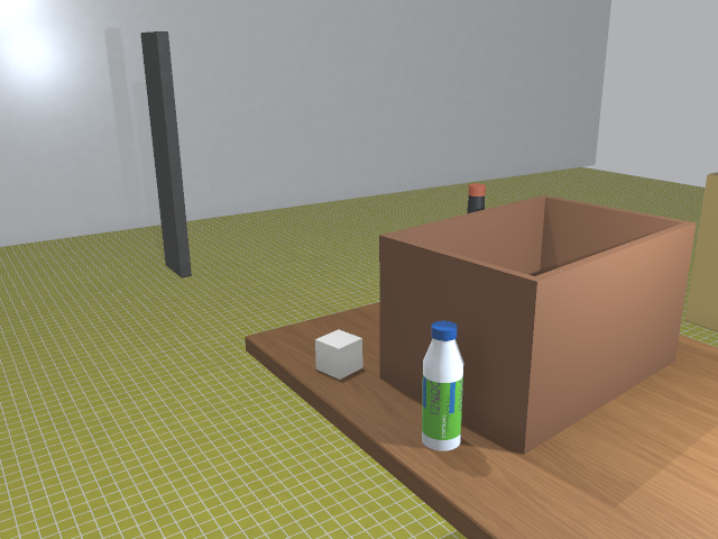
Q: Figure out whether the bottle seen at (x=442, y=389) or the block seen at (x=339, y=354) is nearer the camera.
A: The bottle.
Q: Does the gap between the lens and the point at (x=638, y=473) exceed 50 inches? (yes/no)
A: No.
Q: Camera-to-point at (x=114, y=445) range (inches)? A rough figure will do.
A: 76 inches.
